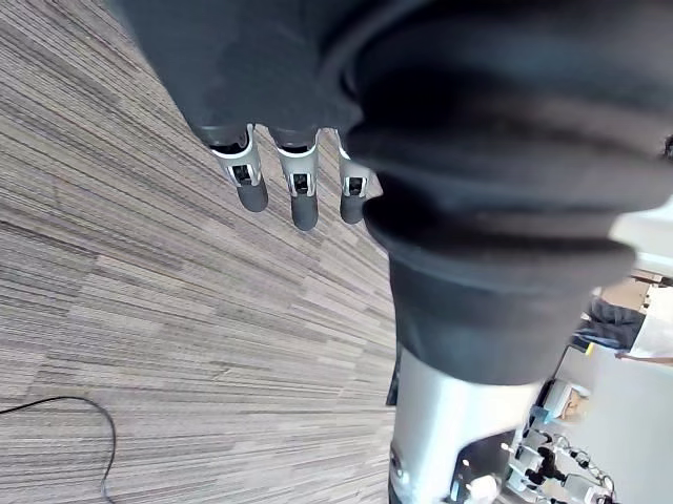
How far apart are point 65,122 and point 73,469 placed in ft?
2.202

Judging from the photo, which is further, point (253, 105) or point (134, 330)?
point (134, 330)

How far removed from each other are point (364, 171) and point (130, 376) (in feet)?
2.435

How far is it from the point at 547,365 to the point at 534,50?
70mm

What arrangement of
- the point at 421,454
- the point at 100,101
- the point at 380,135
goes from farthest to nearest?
1. the point at 100,101
2. the point at 421,454
3. the point at 380,135

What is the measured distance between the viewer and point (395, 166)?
6.3cm

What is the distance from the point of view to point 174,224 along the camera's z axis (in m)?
0.611

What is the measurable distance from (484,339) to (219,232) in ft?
2.243

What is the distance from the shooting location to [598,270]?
0.066m

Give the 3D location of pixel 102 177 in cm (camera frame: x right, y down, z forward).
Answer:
(-39.7, -13.7, 51.3)

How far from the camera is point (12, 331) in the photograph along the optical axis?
499 mm

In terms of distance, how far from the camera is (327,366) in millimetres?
1101

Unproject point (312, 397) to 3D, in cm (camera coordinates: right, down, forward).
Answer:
(-11.7, 46.9, 109.7)

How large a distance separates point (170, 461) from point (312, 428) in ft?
1.645

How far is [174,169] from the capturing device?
57.9cm

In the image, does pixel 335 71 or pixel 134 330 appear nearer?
pixel 335 71

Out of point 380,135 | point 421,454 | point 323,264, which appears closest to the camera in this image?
point 380,135

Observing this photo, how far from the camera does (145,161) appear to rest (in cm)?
54.6

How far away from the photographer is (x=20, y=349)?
515mm

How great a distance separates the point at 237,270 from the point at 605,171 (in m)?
0.748

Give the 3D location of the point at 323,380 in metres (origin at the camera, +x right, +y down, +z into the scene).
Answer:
(-0.082, 0.417, 1.111)

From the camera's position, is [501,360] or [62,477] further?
[62,477]

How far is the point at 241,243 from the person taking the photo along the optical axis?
723mm
